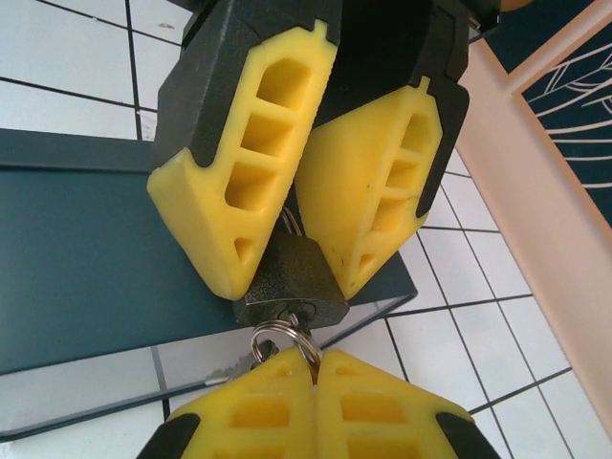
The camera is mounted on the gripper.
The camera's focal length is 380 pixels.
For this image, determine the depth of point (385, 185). Roughly 115 millimeters from the viewpoint.
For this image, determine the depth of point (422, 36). Roughly 97 millimeters from the viewpoint.
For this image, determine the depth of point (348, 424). Roughly 61 millimeters from the viewpoint.
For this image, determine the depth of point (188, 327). Roughly 109 millimeters from the viewpoint.
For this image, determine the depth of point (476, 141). Roughly 639 millimeters from the viewpoint.
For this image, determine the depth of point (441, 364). Roughly 357 millimeters from the viewpoint.
